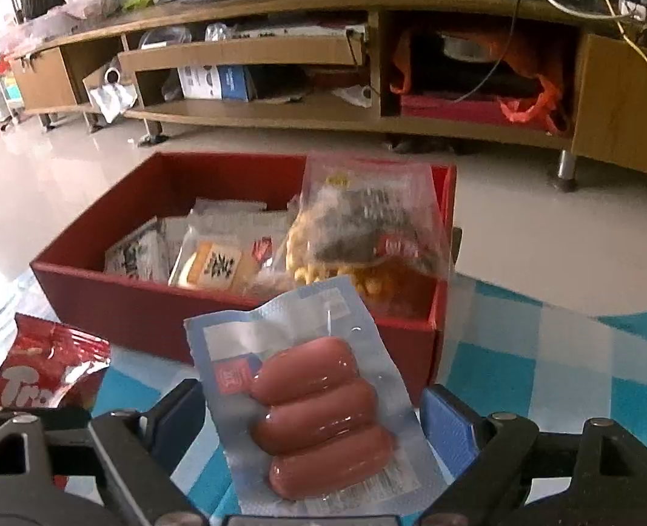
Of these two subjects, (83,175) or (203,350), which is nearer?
(203,350)

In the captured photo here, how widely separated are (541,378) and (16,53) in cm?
191.3

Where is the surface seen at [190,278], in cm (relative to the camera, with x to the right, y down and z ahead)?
(-8.6, 1.0, 28.4)

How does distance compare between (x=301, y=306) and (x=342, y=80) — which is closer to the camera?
(x=301, y=306)

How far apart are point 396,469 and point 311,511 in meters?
0.028

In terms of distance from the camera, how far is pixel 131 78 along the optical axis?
3.656 ft

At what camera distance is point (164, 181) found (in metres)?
0.419

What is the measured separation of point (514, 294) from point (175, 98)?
1123 millimetres

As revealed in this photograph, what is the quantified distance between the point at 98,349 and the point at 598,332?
31.4 cm

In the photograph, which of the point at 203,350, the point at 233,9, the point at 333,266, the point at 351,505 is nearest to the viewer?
the point at 351,505

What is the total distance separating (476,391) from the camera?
25.6 cm

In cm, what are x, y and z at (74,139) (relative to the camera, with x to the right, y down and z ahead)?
(-91.1, -46.8, 144.9)

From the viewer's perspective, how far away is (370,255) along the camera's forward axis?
0.240m

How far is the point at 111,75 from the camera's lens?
121.9 cm

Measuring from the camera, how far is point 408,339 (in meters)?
0.216

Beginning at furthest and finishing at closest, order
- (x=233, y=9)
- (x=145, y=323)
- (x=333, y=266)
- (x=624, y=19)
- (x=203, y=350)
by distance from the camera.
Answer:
(x=233, y=9) > (x=624, y=19) > (x=145, y=323) > (x=333, y=266) > (x=203, y=350)

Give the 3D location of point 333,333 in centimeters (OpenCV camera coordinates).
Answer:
(0.3, 2.2, 14.4)

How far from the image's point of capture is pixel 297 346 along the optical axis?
13.8 centimetres

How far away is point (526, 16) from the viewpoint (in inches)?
25.83

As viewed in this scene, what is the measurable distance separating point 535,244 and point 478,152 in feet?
1.093

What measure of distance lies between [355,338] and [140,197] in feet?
1.031

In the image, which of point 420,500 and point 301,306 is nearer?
point 420,500

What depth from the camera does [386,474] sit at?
0.395 feet
